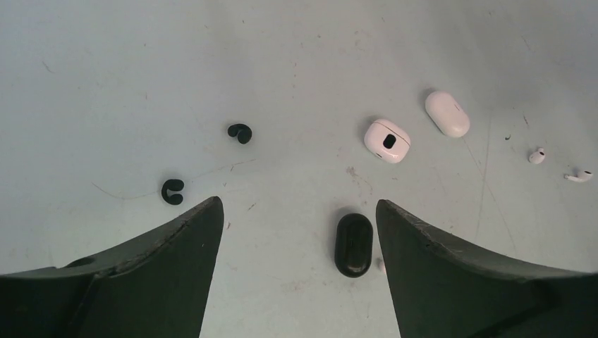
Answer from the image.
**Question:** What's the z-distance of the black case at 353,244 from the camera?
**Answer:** Roughly 12.4 in.

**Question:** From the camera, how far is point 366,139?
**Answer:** Close to 14.2 in.

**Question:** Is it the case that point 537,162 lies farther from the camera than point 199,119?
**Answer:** Yes.

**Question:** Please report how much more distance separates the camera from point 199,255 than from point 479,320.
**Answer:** Something like 2.2 in.

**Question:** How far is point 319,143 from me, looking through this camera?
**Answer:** That's 14.3 in.

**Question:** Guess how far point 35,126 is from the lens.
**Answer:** It's about 12.2 in away.

